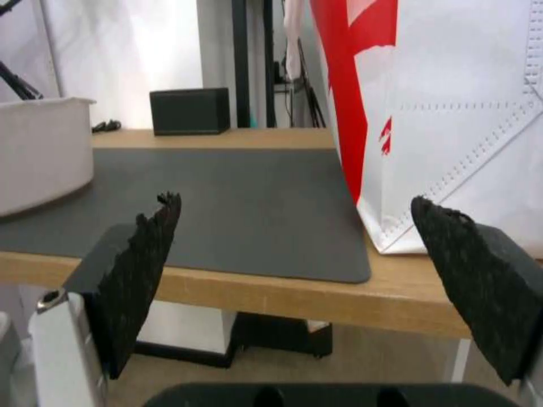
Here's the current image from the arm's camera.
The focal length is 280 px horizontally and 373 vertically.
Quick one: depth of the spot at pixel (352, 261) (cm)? 22.4 centimetres
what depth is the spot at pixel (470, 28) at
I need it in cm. 19.2 centimetres
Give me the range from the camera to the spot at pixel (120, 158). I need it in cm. 59.2 centimetres
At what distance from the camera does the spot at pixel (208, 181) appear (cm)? 42.3 centimetres
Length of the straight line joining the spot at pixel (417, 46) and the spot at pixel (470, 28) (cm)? 3.5 centimetres
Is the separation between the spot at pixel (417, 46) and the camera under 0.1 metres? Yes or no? no
